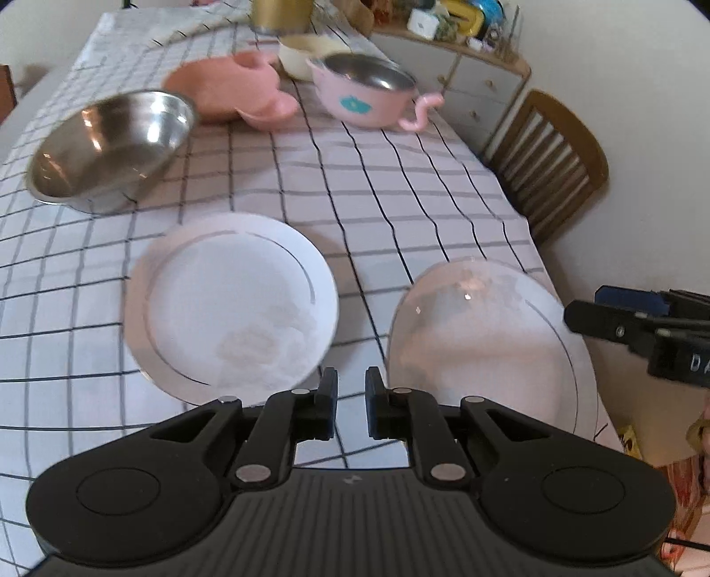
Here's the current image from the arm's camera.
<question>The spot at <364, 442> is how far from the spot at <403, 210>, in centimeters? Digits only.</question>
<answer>22.7</answer>
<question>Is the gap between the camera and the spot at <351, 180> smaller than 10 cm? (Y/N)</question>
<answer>N</answer>
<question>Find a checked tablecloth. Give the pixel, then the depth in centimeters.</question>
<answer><355, 178>, 33.7 cm</answer>
